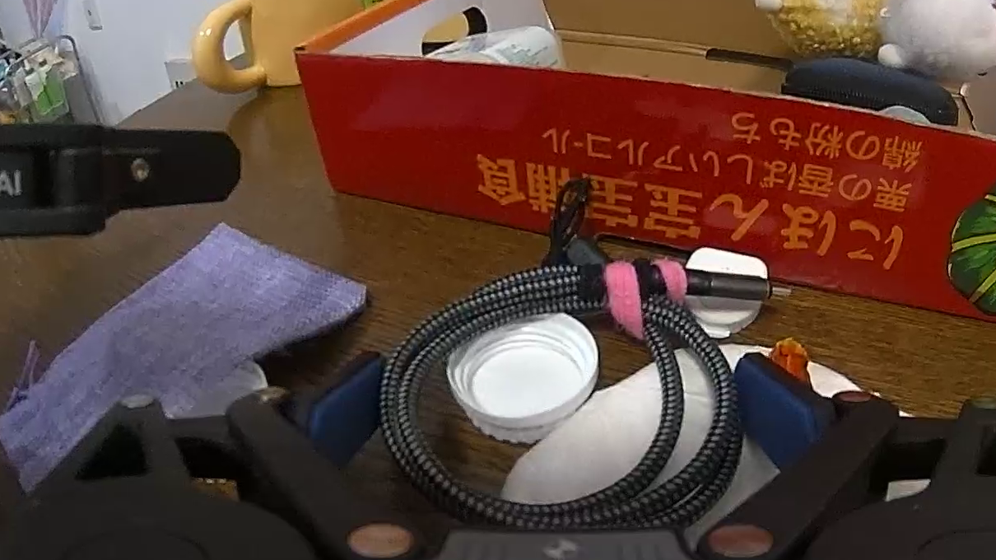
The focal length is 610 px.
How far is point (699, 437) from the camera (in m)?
0.14
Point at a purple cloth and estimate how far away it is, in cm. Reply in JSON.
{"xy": [235, 300], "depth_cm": 20.4}
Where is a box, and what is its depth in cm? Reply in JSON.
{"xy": [665, 107], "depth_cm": 18.4}
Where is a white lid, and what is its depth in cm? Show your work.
Pixel: (518, 378)
Endpoints: (467, 413), (593, 339)
Apparent span = √((593 - 467)² + (413 - 339)²) = 146 px
Physical span ≈ 3.9 cm
Depth = focal length · physical span / apparent span = 610 · 3.9 / 146 = 16.3 cm
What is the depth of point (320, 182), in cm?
28.7
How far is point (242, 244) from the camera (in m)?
0.23
